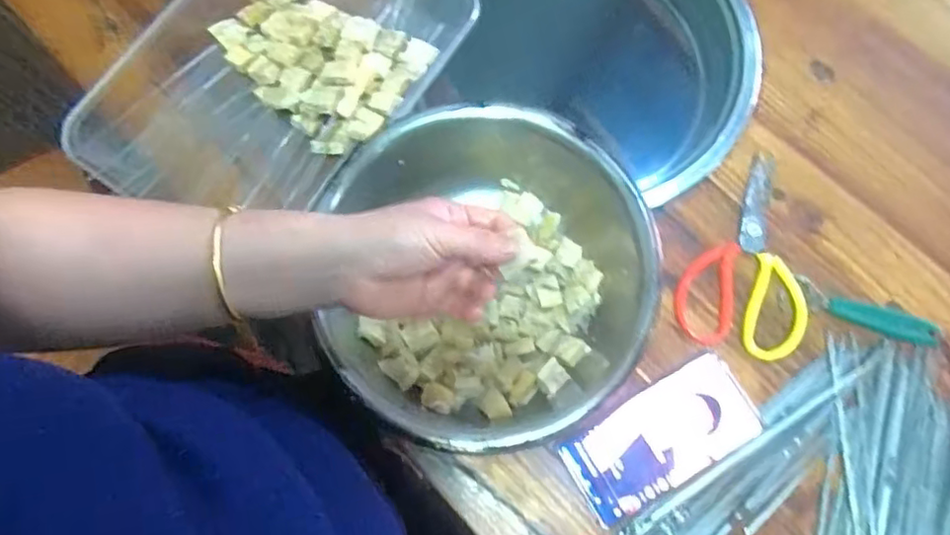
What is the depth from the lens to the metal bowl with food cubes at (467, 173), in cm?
50.6
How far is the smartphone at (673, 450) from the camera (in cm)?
51.3
